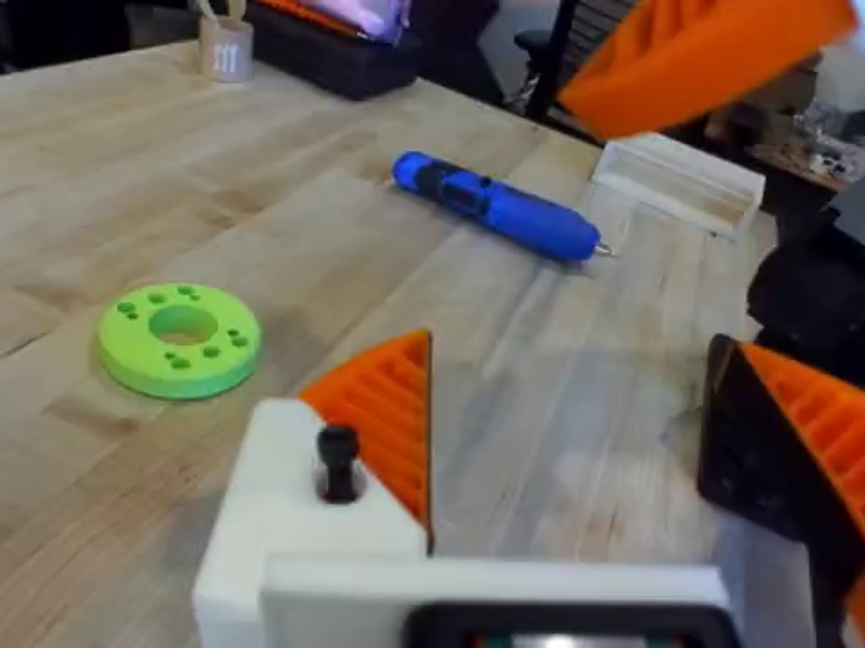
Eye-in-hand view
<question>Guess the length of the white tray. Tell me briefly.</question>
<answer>close to 186 millimeters</answer>
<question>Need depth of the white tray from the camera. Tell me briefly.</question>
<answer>Depth: 782 millimeters.</answer>
